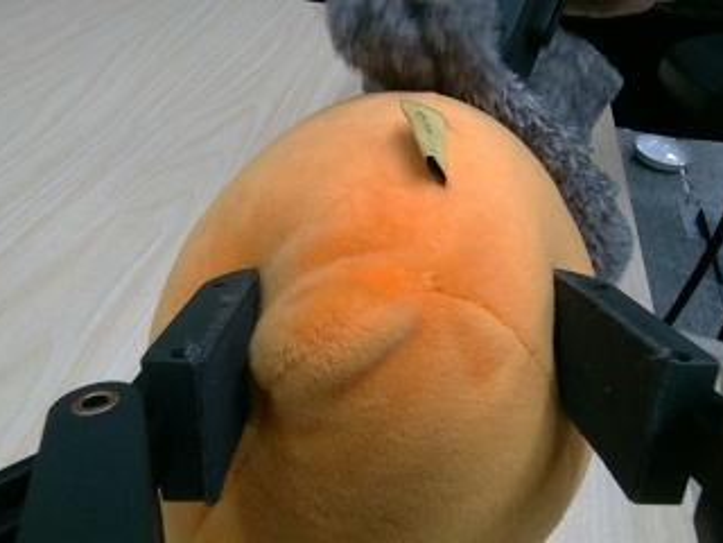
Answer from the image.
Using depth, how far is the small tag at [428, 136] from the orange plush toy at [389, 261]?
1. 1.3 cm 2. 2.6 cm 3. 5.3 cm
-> 2
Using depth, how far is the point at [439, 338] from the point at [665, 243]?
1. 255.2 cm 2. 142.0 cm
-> 2
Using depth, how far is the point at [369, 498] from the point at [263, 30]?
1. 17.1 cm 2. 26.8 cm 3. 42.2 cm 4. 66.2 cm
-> 3
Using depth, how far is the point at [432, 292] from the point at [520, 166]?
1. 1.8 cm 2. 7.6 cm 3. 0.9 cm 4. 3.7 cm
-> 4
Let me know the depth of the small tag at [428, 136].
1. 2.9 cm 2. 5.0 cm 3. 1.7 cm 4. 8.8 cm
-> 4
